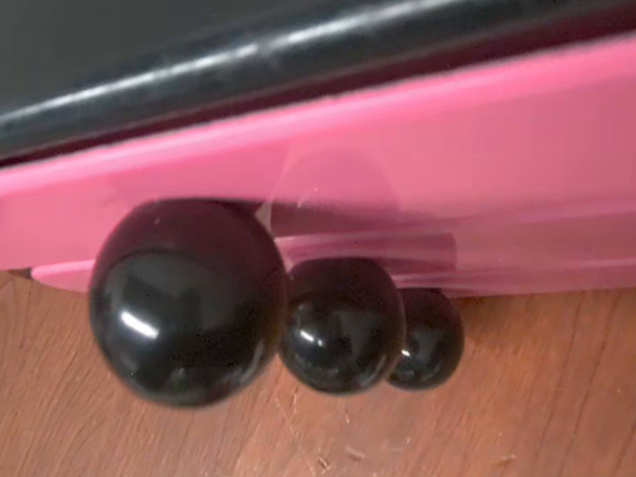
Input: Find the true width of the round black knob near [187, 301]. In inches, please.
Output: about 1.0 inches
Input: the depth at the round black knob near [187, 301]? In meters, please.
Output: about 0.079 meters
